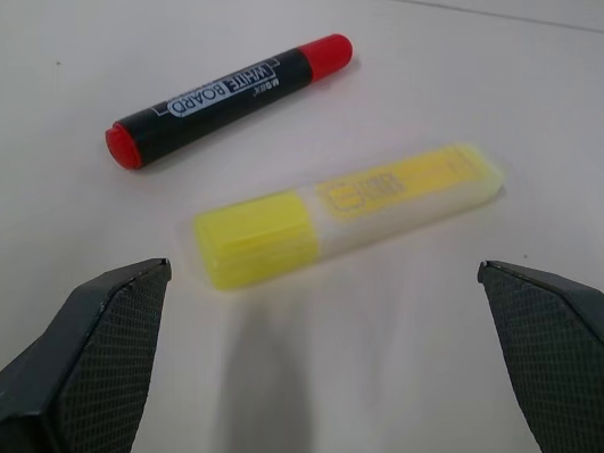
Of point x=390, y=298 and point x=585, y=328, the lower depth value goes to point x=585, y=328.
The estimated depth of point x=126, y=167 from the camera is 16 centimetres.
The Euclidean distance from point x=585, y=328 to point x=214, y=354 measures 9 centimetres.
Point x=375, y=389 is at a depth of 12 centimetres.
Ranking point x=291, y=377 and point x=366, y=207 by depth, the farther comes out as point x=366, y=207.
